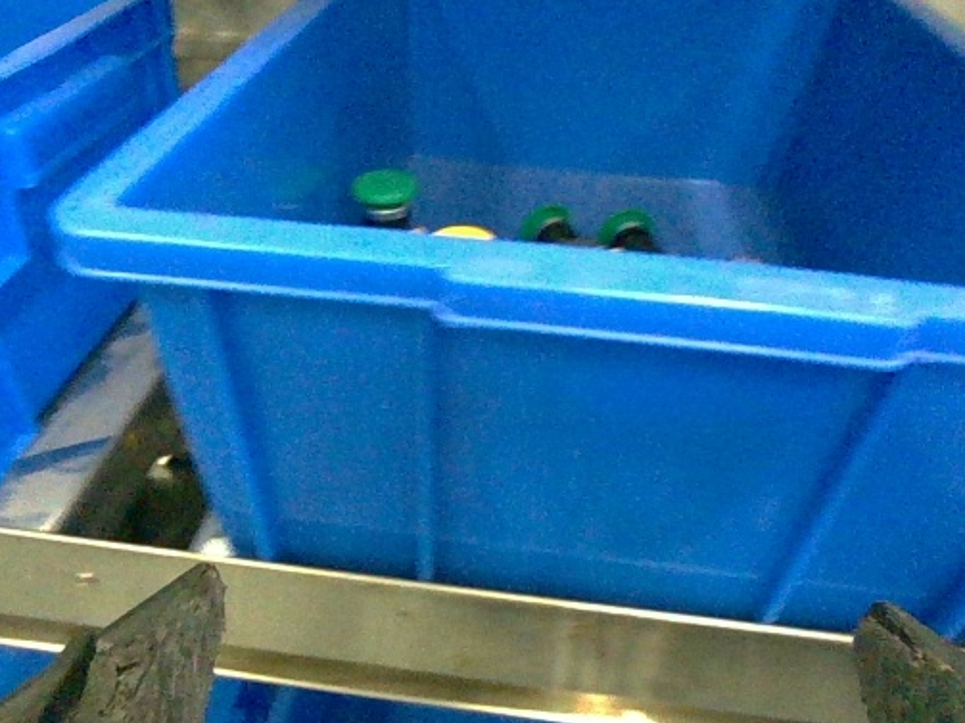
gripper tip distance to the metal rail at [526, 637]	7.3 inches
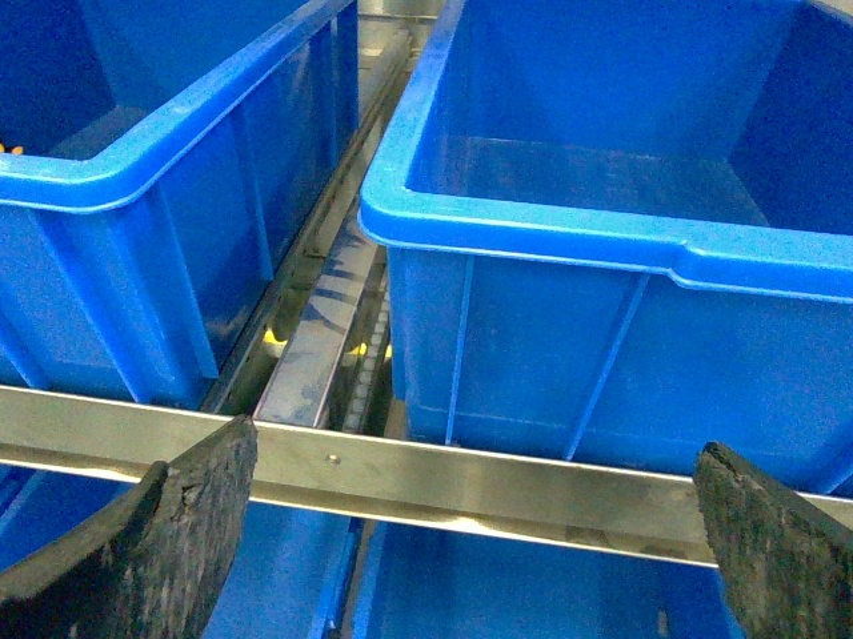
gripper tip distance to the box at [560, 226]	4.0 inches
